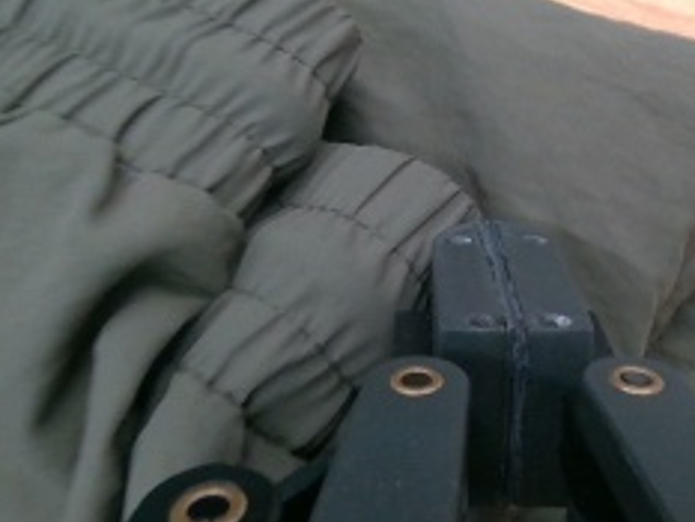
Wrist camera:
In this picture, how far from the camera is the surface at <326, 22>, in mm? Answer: The camera is separated from the surface at <326, 22> by 126mm.
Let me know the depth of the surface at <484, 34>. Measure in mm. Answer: Measured from the camera, the surface at <484, 34> is 154mm away.
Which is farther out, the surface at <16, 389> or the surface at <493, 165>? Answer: Out of the surface at <16, 389> and the surface at <493, 165>, the one further from the camera is the surface at <493, 165>.
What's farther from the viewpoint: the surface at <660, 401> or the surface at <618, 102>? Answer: In terms of distance to the camera, between the surface at <660, 401> and the surface at <618, 102> the larger belongs to the surface at <618, 102>.
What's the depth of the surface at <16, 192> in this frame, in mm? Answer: Measured from the camera, the surface at <16, 192> is 108mm away.
